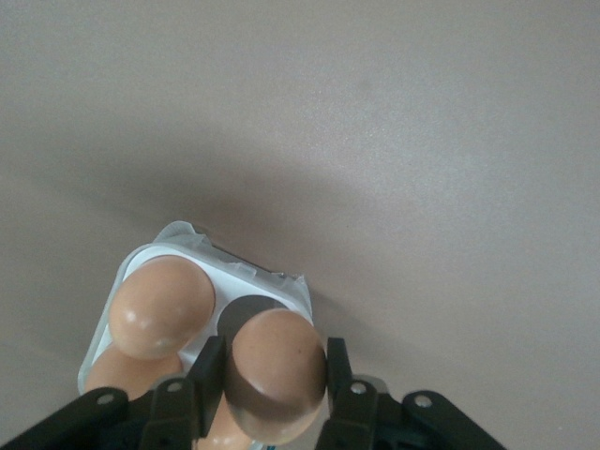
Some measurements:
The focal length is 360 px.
In terms of depth, which comes first from the camera: the egg @ (273,373) or pixel (158,151)?
The egg @ (273,373).

what is distance of the box @ (277,286) to the camera
7.4 inches.

does pixel (487,86) sit closer to the lens than pixel (498,421) does
Yes.

Guess how far pixel (585,307) is from the lens.
8.4 inches.

